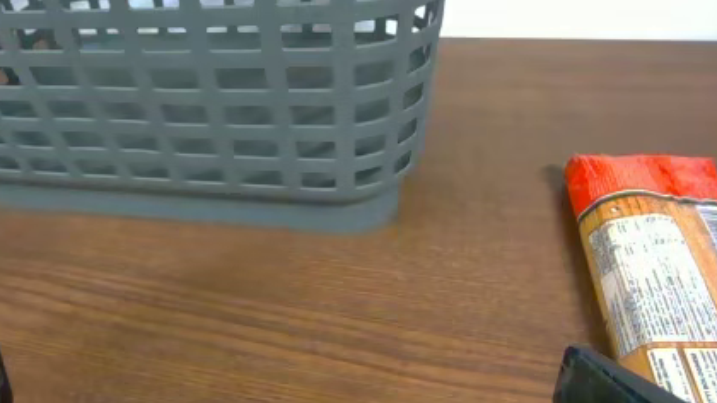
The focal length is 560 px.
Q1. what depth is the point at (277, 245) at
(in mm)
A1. The point at (277, 245) lies at roughly 355 mm from the camera.

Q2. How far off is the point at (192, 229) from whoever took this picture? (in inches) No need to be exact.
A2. The estimated depth of the point at (192, 229) from the camera is 14 in.

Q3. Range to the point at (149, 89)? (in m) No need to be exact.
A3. From where the picture was taken, the point at (149, 89) is about 0.29 m away.

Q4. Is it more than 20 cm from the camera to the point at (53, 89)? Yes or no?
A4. Yes.

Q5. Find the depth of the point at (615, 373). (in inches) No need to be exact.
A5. Measured from the camera, the point at (615, 373) is 3 in away.

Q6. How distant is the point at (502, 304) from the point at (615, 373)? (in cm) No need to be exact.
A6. The point at (615, 373) and the point at (502, 304) sit about 24 cm from each other.

